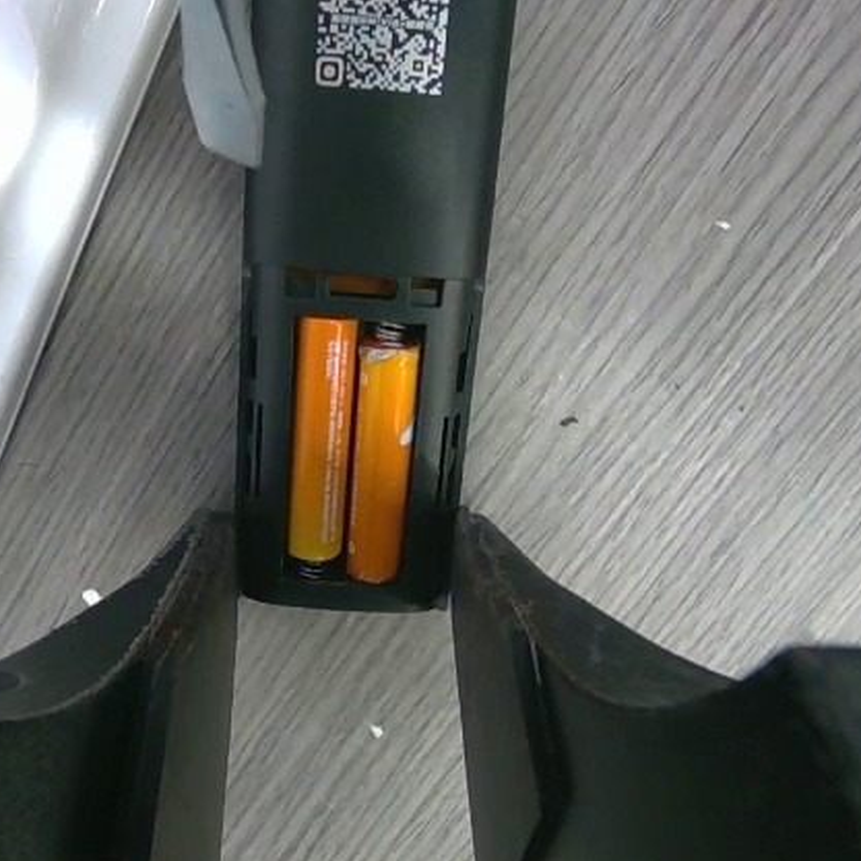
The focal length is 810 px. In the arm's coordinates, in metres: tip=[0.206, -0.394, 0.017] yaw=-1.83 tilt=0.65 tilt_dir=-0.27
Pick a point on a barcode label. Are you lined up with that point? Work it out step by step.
Barcode label: at (385, 11)
Going straight down, the gripper lands at: (347, 529)
Gap right in the picture ~ 0.006 m
Gap up in the picture ~ 0.084 m
Picture right, in the arm's axes = (cos(yaw), sin(yaw)) = (cos(-1.83), sin(-1.83)) = (-0.256, -0.967)
Picture up, in the arm's axes = (-sin(yaw), cos(yaw)) = (0.967, -0.256)
Move = gap right * picture right + gap up * picture up = 0.006 * (-0.256, -0.967) + 0.084 * (0.967, -0.256) = (0.080, -0.027) m
Goal = tip + move = (0.206, -0.394) + (0.080, -0.027) = (0.286, -0.421) m
Length of the move = sqrt(0.080**2 + (-0.027)**2) = 0.084 m
Lined up (within 0.02 m)? 0.084 >= 0.02, so no
